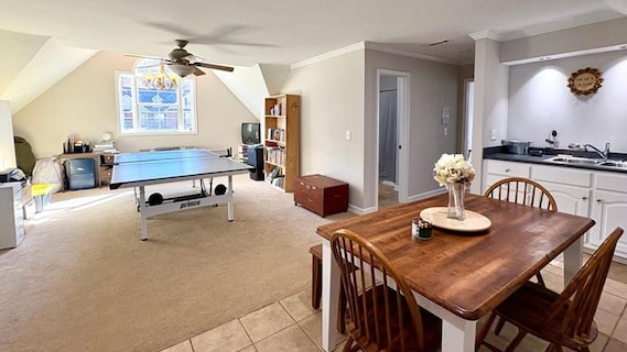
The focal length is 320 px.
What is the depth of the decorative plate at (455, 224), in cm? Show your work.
Endpoints: (419, 215), (491, 224)
True span ≈ 39.7 cm
Apparent span = √((491 − 419)² + (224 − 215)²) = 73 px
Depth = focal length × true span / apparent span = 320 × 39.7 / 73 = 174.0 cm
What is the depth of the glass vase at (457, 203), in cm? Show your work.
Endpoints: (457, 182), (456, 219)
True span ≈ 20.4 cm
Apparent span = √((457 − 456)² + (219 − 182)²) = 37 px
Depth = focal length × true span / apparent span = 320 × 20.4 / 37 = 176.4 cm
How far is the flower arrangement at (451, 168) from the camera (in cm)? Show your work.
Endpoints: (433, 170), (474, 170)
True span ≈ 22.1 cm
Apparent span = 474 − 433 = 41 px
Depth = focal length × true span / apparent span = 320 × 22.1 / 41 = 172.5 cm
